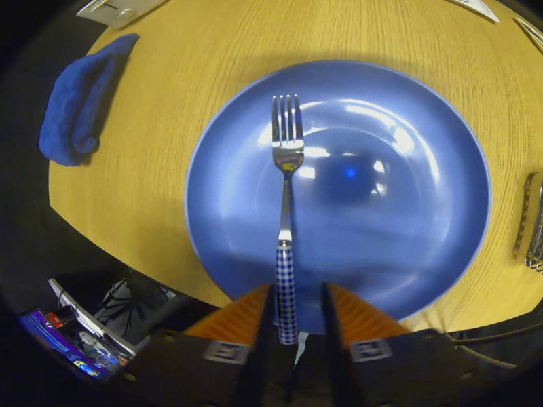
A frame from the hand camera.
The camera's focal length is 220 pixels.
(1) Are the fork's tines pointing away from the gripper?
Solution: Yes, they point away.
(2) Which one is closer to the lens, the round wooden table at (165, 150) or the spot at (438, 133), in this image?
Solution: The spot at (438, 133)
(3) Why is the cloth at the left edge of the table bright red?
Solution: It's actually blue.
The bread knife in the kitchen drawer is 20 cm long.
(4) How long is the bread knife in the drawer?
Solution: The bread knife is 20 cm long.
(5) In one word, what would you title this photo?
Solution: Tableware
